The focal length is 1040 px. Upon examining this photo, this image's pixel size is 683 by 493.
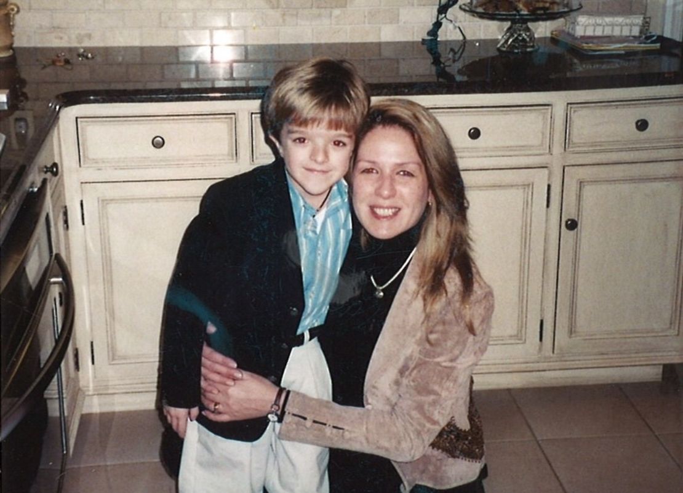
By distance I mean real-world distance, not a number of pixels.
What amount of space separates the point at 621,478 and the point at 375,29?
1.55 metres

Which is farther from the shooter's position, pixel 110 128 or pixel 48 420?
pixel 110 128

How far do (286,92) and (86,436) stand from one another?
4.20 ft

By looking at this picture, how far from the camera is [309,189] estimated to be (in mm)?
2193

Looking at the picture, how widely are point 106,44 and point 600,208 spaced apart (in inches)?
61.9

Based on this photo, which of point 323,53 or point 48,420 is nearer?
point 48,420

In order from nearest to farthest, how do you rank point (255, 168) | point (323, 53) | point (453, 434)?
point (453, 434), point (255, 168), point (323, 53)

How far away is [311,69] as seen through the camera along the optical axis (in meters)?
2.13

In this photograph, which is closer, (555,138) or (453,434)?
(453,434)

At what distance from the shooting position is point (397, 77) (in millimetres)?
2830

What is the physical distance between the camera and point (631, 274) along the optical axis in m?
3.02

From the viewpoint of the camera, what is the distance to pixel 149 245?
111 inches

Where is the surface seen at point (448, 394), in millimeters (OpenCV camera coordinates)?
(198, 274, 1917)

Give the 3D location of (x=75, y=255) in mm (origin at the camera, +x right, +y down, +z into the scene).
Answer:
(-717, 25, 2799)

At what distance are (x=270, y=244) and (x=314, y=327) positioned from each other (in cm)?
21

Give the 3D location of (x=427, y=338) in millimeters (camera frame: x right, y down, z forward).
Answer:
(161, 172, 1927)

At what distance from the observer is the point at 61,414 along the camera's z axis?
233 centimetres

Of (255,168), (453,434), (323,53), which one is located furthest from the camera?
(323,53)

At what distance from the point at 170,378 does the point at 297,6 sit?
4.84 ft

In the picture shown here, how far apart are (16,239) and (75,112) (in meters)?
0.77

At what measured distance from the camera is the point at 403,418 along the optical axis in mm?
1940

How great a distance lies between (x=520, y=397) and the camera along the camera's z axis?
10.2 feet

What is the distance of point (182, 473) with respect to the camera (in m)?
2.20
